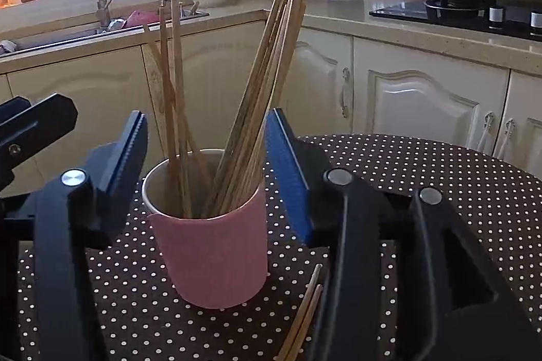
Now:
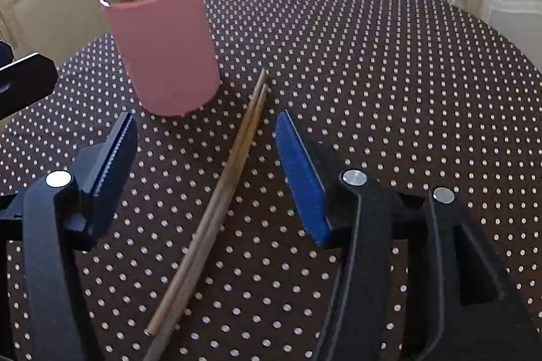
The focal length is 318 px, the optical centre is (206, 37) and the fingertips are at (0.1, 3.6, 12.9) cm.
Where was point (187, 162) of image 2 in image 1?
out of view
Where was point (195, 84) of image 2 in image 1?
[240, 280]
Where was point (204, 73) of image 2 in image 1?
[252, 267]
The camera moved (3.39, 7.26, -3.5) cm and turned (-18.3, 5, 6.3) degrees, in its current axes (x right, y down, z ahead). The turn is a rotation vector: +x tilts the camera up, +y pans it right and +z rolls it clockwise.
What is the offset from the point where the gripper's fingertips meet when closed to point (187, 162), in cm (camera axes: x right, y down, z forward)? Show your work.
Same point in image 1: out of view, so can't triangulate
Depth ~ 21.9 cm
Right of the camera ~ -1.4 cm
Down from the camera ~ 9.2 cm
From the fingertips = (right, down, depth) - fingertips = (-1.4, 9.2, 21.9) - (0.1, 3.6, 12.9) = (-1.5, 5.6, 9.0) cm
Would closing now pinch that exact spot? no
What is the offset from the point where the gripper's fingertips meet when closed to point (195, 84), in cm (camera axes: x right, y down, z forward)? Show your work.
Same point in image 1: (240, 280)
Lens distortion: too large to triangulate
Depth ~ 25.7 cm
Right of the camera = (x - centre x) * depth / focal length = (195 - 206) * 25.7 / 318 = -0.9 cm
Down from the camera = (y - centre y) * depth / focal length = (84 - 37) * 25.7 / 318 = 3.8 cm
From the fingertips = (right, down, depth) - fingertips = (-0.9, 3.8, 25.7) - (0.1, 3.6, 12.9) = (-1.0, 0.2, 12.8) cm
Would closing now pinch that exact spot? no
